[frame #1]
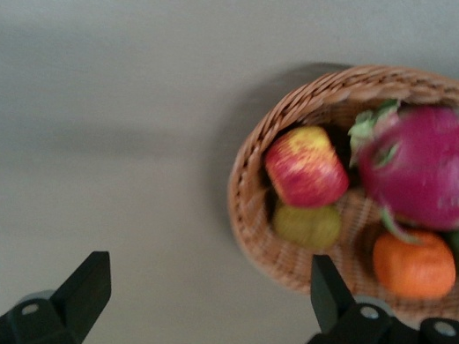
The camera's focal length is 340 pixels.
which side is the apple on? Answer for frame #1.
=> Right
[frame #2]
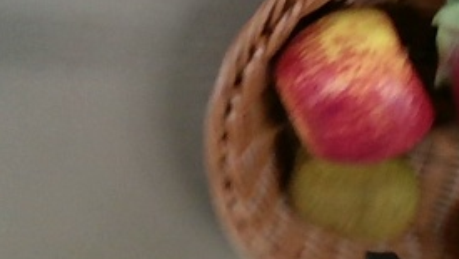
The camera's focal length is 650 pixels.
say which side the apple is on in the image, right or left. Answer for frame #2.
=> Right
